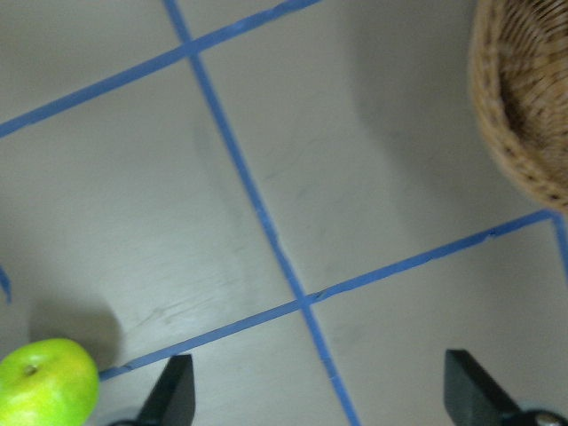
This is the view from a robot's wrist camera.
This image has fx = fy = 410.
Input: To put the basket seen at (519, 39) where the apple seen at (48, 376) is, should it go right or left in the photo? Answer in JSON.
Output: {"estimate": "left"}
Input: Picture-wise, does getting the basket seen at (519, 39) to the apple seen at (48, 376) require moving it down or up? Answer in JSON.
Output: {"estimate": "down"}
